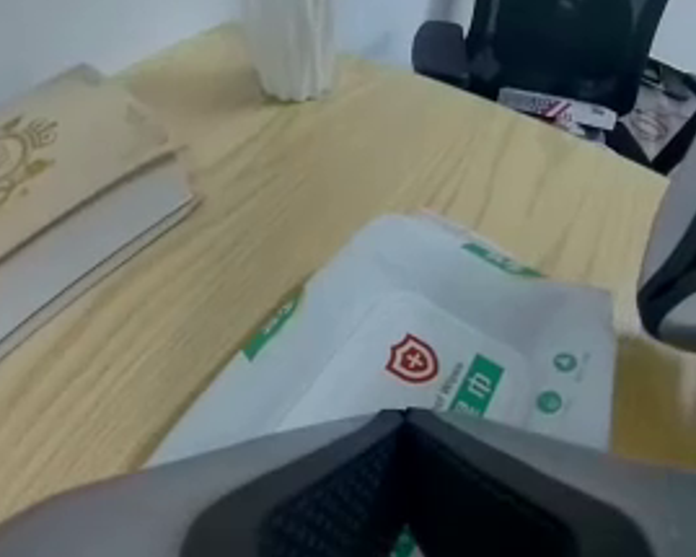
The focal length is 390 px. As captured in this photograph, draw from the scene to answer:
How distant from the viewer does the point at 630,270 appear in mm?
192

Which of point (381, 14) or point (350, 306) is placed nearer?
point (350, 306)

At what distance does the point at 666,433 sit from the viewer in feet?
0.466

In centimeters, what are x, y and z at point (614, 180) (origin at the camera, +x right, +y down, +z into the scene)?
(19.2, -6.8, 23.5)

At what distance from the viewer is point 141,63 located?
319 millimetres

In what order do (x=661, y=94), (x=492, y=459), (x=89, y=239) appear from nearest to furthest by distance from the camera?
(x=492, y=459)
(x=89, y=239)
(x=661, y=94)

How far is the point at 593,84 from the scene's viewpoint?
2.447 ft

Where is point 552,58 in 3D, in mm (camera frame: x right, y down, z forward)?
(467, -508, 735)

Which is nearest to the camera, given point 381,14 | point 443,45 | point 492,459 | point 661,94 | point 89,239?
point 492,459

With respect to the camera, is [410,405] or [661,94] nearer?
[410,405]

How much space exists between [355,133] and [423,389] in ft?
0.637

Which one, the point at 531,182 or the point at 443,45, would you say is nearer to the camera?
the point at 531,182

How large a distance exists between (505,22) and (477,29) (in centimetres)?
6.8

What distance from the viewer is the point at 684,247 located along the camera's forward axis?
9.5 centimetres

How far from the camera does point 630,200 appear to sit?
8.82 inches

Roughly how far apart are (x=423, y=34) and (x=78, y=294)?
2.038 ft

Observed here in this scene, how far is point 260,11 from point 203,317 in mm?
192

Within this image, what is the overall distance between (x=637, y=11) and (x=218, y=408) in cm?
105.6

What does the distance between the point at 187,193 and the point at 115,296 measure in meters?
0.067

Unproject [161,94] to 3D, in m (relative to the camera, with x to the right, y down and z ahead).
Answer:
(-0.156, -0.144, 0.287)

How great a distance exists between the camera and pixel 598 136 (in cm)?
69.6

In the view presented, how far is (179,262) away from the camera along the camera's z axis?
0.650ft

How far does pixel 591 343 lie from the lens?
0.411 feet
